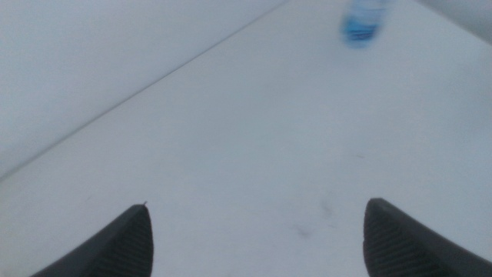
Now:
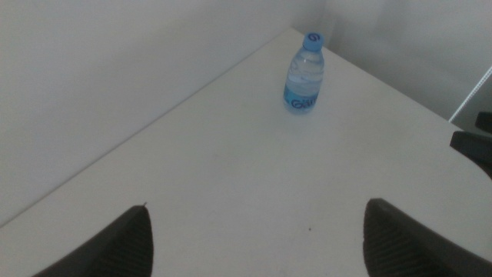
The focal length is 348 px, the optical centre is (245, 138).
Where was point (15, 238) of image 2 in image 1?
[78, 154]
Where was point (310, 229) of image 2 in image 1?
[363, 159]
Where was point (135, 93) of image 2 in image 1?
[190, 18]
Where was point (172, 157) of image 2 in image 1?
[224, 87]
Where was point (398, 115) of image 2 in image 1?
[462, 52]
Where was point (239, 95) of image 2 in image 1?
[291, 29]
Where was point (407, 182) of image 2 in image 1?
[469, 118]
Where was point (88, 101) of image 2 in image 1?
[147, 21]
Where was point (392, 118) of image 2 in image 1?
[455, 54]
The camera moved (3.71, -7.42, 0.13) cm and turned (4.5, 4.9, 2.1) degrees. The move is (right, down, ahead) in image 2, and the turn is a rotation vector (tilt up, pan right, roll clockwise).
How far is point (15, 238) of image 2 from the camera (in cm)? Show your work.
In image 1: (78, 154)
Lens distortion: small
Corrected for the turn = (78, 154) rotated by (-4.5, -4.9, -2.1) degrees = (40, 190)
Parallax in y = 190 - 238 = -48 px
Pixels from centre = 190 - 138 = 52 px
Depth = (focal length × move down - pixels from centre × move ahead) / parallax = (348 × (-7.42) - 52 × 0.13) / (-48) = (-2582.16 - 6.76) / (-48) = -2588.92 / (-48) = 53.9 cm
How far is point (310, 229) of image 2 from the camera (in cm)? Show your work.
In image 1: (363, 159)
Lens distortion: small
Corrected for the turn = (363, 159) rotated by (-4.5, -4.9, -2.1) degrees = (333, 182)
Parallax in y = 182 - 229 = -47 px
Pixels from centre = 182 - 138 = 44 px
Depth = (focal length × move down - pixels from centre × move ahead) / parallax = (348 × (-7.42) - 44 × 0.13) / (-47) = (-2582.16 - 5.72) / (-47) = -2587.88 / (-47) = 55.1 cm
